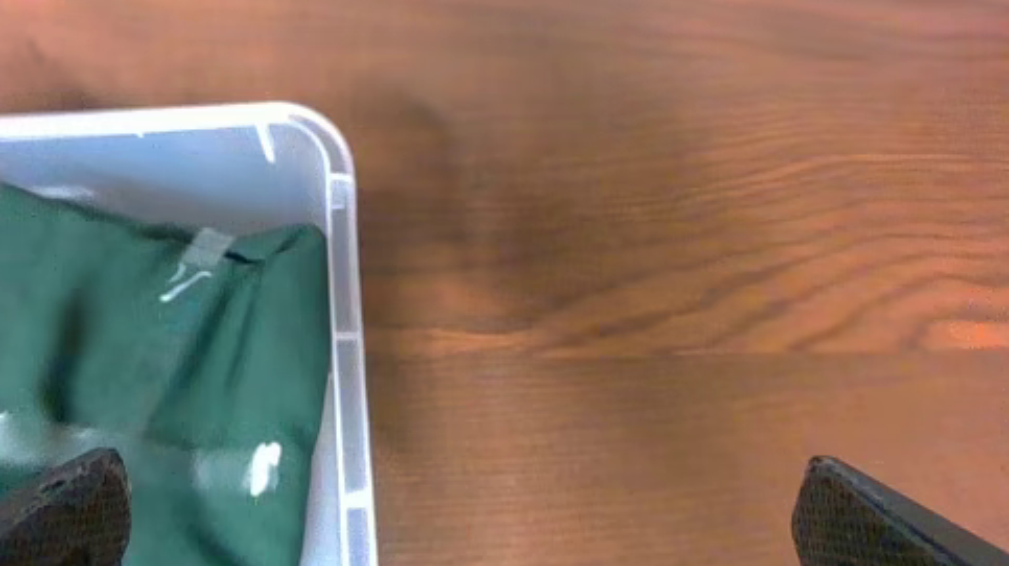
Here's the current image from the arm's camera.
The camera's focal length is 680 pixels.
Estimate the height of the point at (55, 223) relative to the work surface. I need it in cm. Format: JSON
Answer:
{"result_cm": 14.3}
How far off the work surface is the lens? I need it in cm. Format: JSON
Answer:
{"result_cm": 35.6}
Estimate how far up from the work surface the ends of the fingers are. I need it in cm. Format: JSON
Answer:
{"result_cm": 25.5}
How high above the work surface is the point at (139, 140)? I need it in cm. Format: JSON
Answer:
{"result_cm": 12.4}
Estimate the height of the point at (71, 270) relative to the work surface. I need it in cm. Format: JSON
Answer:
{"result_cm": 14.0}
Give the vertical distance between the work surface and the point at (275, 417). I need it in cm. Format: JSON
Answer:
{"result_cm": 12.7}
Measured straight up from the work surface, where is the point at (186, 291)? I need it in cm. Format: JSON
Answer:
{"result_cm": 12.5}
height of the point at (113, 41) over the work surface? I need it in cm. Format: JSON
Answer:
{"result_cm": 0.0}
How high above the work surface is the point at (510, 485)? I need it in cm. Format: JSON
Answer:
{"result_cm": 0.0}
